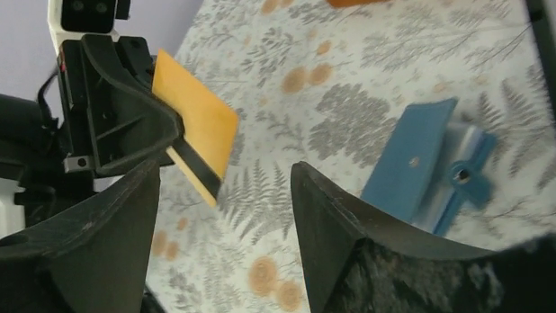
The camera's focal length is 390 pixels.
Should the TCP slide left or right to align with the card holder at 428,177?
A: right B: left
A

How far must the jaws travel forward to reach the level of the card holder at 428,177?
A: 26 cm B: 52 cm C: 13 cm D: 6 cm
D

